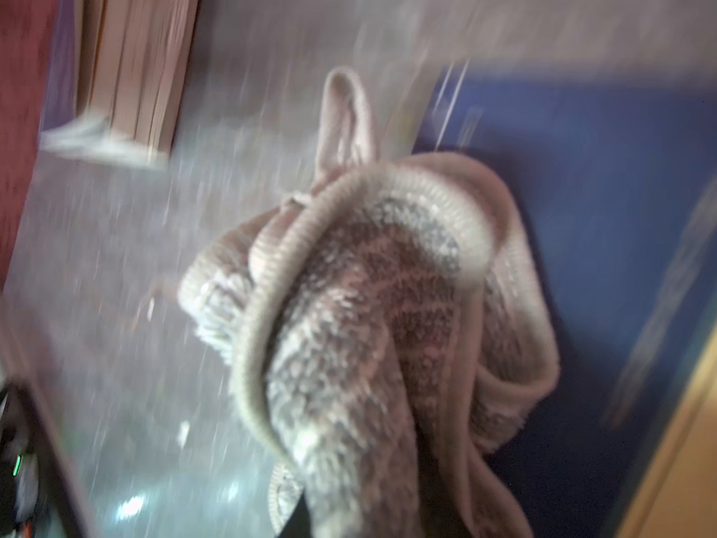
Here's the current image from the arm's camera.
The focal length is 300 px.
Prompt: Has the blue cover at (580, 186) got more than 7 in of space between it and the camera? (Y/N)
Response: N

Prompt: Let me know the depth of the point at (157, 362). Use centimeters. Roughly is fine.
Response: 20 cm

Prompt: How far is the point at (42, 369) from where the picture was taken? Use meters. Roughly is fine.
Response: 0.31 m

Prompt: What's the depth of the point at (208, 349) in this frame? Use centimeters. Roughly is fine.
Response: 17 cm

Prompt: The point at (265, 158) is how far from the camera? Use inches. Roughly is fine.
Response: 6 in

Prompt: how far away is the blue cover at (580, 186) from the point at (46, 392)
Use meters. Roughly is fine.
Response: 0.42 m

